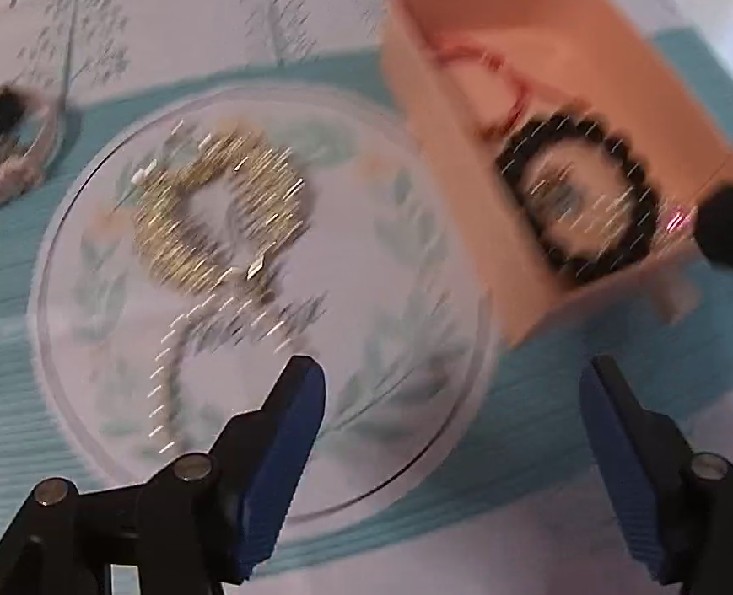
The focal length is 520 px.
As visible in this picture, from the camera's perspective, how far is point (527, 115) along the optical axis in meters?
0.245

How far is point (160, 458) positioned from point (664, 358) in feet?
0.702

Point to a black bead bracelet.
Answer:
[579, 201]

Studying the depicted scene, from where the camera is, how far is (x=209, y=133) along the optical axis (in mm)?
229

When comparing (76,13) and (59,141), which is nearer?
(59,141)

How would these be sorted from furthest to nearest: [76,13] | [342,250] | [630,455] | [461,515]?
[76,13] → [342,250] → [461,515] → [630,455]

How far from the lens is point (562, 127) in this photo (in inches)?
9.17

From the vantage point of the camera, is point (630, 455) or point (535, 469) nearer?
point (630, 455)

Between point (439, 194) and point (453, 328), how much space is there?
0.063 metres

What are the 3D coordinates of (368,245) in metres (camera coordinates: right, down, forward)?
(0.001, -0.022, 0.214)

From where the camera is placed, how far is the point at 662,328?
0.207 m

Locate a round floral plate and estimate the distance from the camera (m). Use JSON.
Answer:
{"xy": [385, 335], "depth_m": 0.200}

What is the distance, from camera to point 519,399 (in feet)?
0.635

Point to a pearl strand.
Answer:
(169, 377)

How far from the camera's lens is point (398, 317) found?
20.3 centimetres

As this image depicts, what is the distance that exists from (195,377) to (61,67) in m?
0.204

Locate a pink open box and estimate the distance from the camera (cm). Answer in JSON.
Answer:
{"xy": [595, 49], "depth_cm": 25.6}

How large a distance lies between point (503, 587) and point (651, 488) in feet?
0.411

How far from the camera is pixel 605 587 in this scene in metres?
0.165

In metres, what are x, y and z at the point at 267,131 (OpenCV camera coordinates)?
(-0.048, -0.077, 0.232)

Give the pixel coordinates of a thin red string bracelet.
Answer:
[493,61]

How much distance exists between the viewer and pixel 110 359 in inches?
7.43

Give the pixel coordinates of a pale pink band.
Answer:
(5,150)
